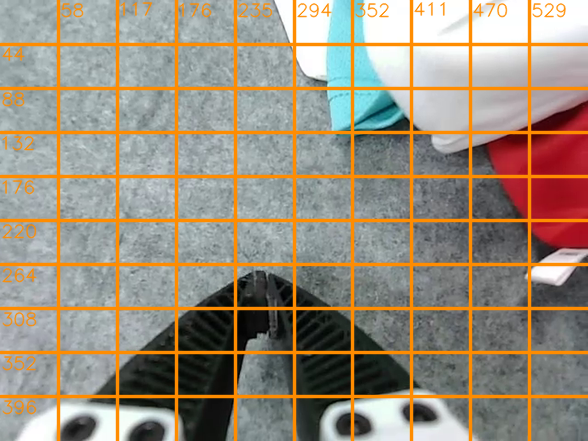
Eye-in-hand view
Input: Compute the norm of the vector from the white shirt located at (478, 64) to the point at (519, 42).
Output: 0.9 cm.
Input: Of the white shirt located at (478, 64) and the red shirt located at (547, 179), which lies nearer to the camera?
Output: The white shirt.
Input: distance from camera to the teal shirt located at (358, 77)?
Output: 12.9 cm.
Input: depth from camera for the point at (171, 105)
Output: 15.5 cm.
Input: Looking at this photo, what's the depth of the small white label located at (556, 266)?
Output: 12.1 cm.
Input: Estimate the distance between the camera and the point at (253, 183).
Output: 14.7 cm.
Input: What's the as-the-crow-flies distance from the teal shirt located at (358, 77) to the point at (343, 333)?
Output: 7.7 cm.
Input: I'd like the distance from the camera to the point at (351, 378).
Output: 8.6 cm.
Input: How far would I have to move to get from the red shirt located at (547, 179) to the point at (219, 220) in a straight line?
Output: 10.6 cm.
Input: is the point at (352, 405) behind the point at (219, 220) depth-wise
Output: No.
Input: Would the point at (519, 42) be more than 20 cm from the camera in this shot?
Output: No.
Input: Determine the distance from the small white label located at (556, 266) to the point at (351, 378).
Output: 7.6 cm.
